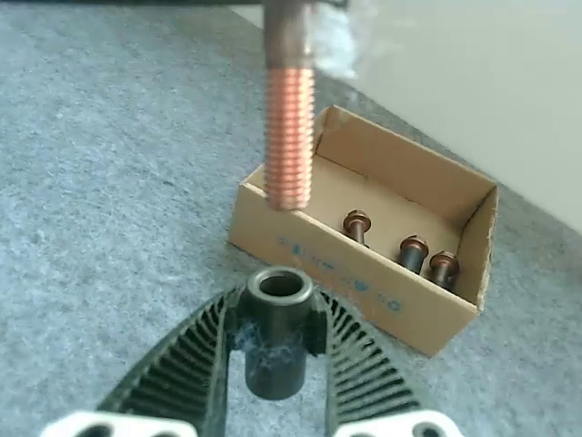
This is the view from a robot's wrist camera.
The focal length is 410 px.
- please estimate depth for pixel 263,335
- 11 centimeters
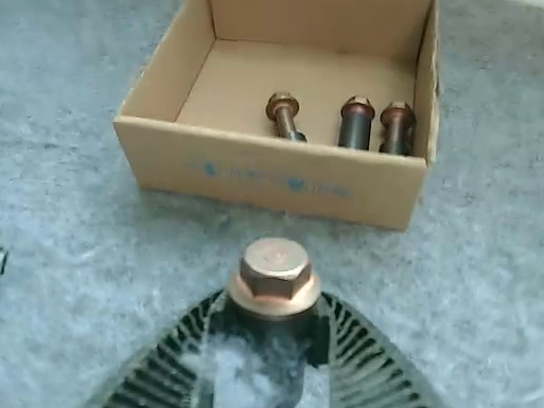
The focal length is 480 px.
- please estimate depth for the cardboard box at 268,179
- 24 centimeters
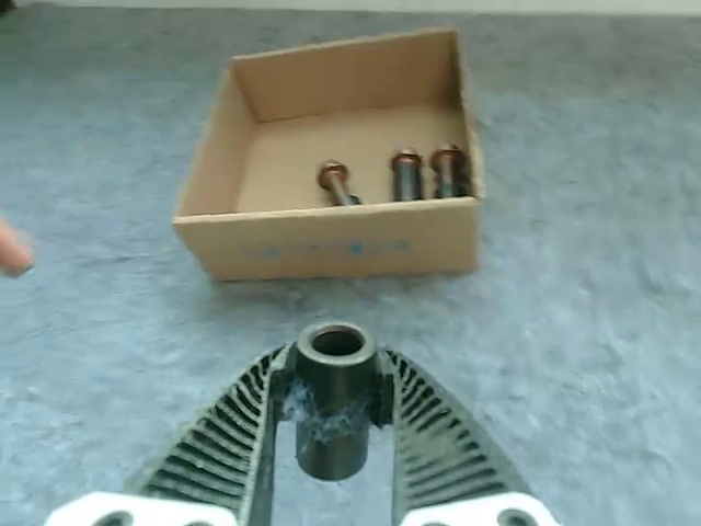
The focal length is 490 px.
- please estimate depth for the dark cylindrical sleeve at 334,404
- 11 centimeters
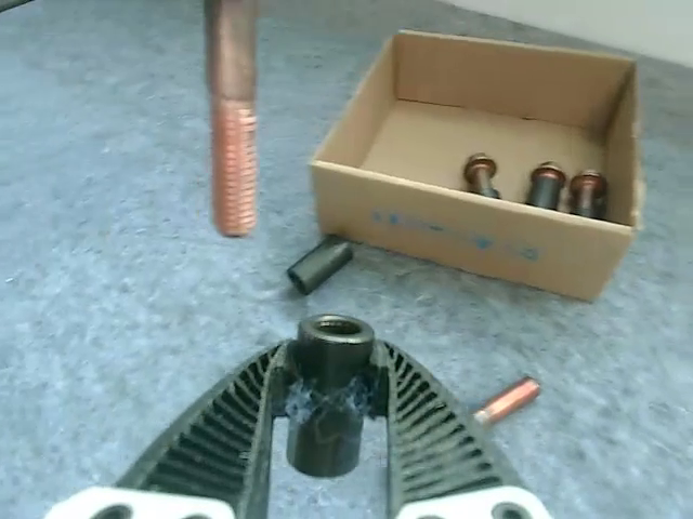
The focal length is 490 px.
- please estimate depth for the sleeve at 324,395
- 11 centimeters
